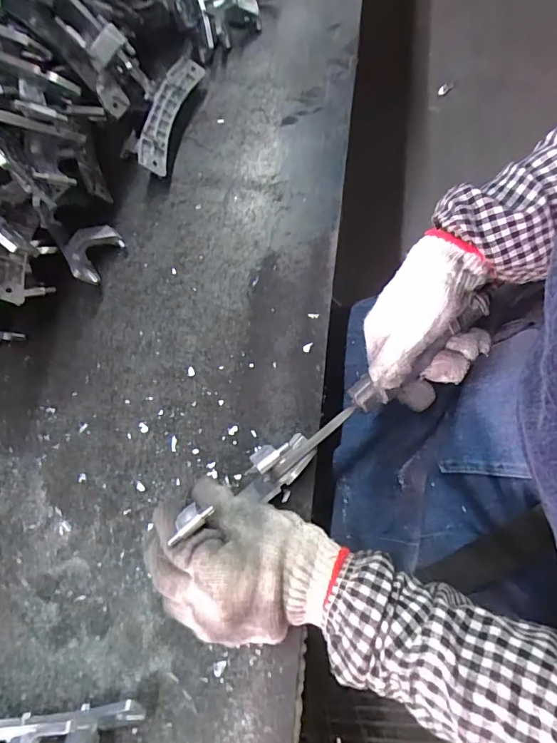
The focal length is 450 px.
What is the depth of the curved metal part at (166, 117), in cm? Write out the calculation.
Endpoints: (190, 58), (147, 170)
Actual size ≈ 13.2 cm
Apparent size = √((190 - 147)² + (170 - 58)²) = 120 px
Depth = focal length × actual size / apparent size = 450 × 13.2 / 120 = 49.5 cm
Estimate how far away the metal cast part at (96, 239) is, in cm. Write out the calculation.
Endpoints: (110, 226), (74, 278)
Actual size ≈ 6.3 cm
Apparent size = √((110 - 74)² + (278 - 226)²) = 63 px
Depth = focal length × actual size / apparent size = 450 × 6.3 / 63 = 45.0 cm
